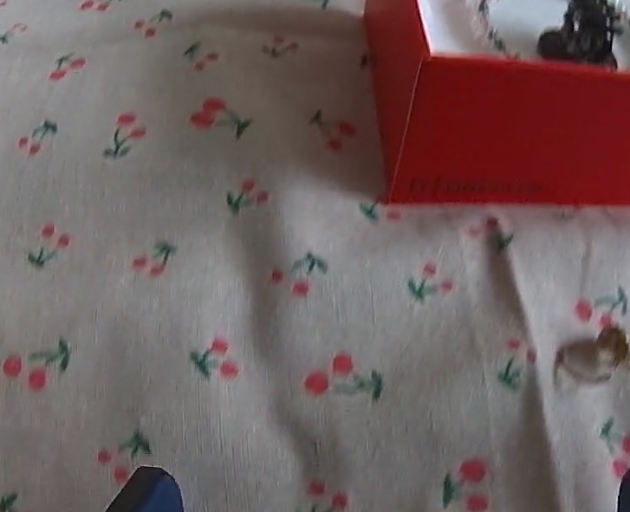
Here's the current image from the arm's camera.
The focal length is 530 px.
need distance pixel (187, 96) to pixel (527, 196)
Measure in millimeters. Spell it out. one hundred eleven millimetres
need distance pixel (610, 191) to pixel (6, 198)
Measure in millimeters. Spell it out. one hundred eighty-six millimetres
need distance pixel (483, 366) to pixel (115, 334)
Measure in millimeters. Spell it out. ninety-six millimetres
